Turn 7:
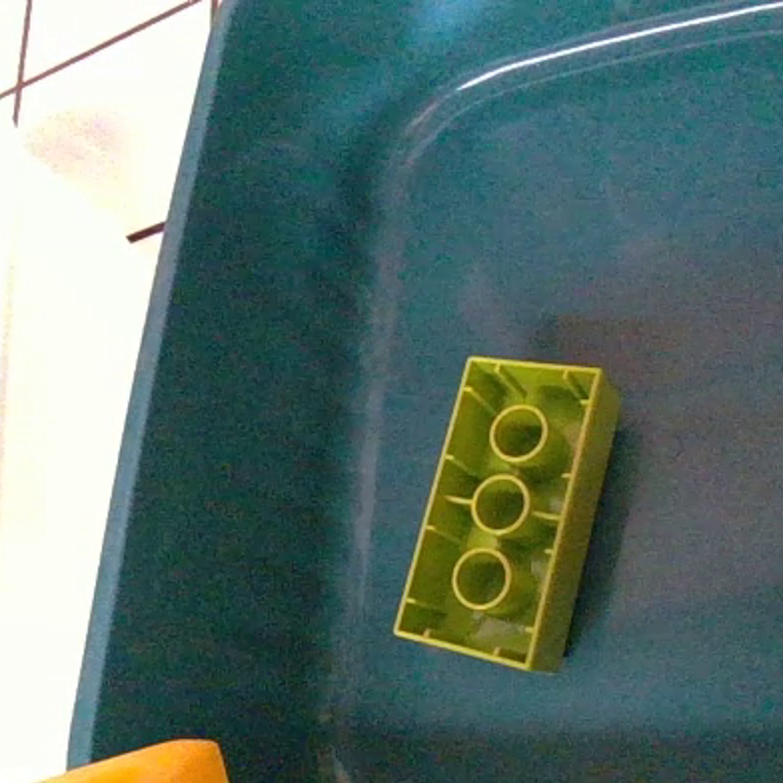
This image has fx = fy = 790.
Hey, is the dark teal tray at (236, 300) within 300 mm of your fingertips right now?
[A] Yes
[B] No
[A]

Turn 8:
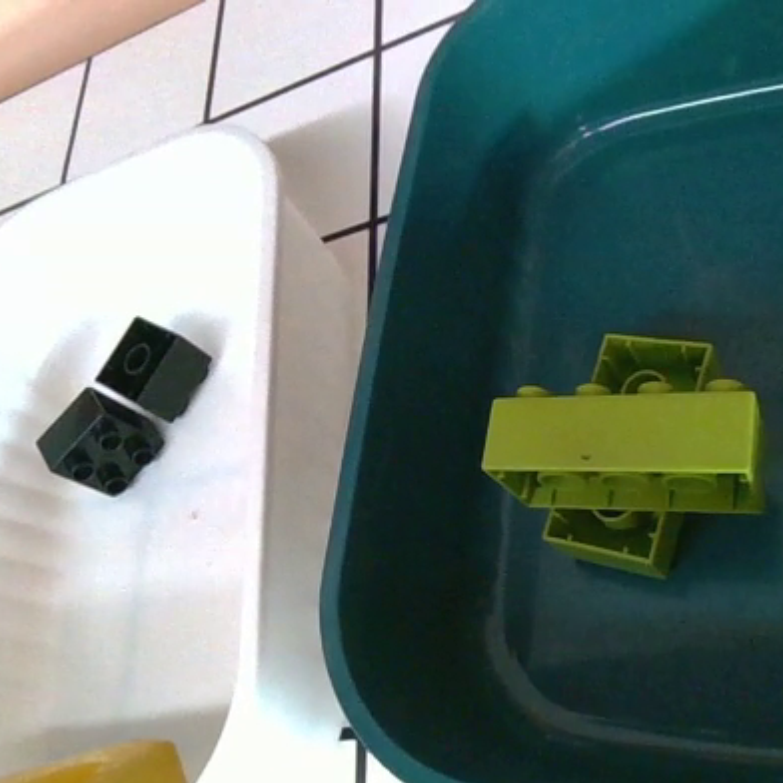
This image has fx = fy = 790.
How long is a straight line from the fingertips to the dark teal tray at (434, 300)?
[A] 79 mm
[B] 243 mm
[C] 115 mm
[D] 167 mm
[D]

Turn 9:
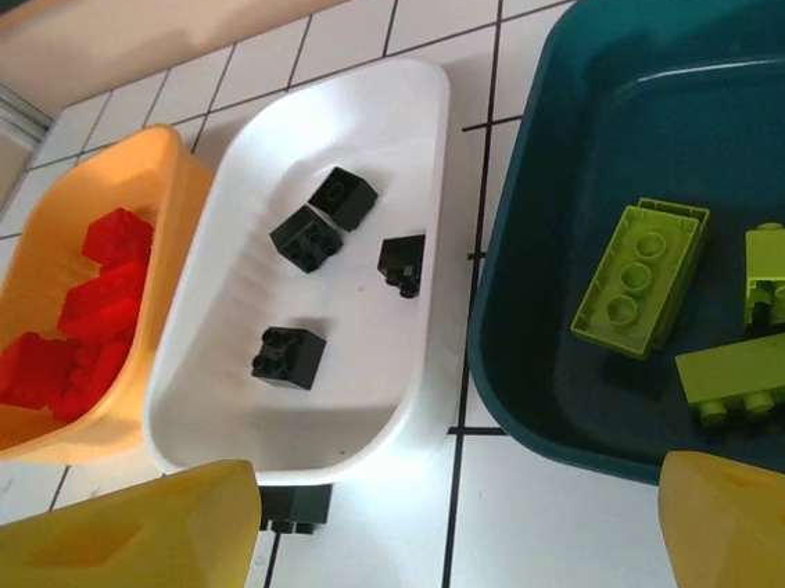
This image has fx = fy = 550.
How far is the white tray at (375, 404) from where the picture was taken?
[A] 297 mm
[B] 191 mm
[A]

